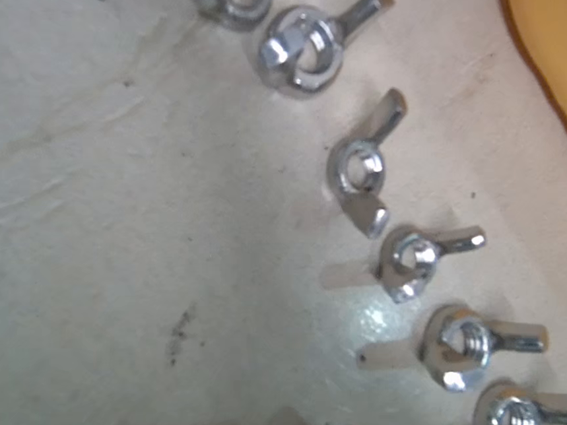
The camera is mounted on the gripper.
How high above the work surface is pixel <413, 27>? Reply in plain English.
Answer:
Its height is 0.0 centimeters.
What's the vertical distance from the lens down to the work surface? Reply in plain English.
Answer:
It's 10.0 centimeters up.
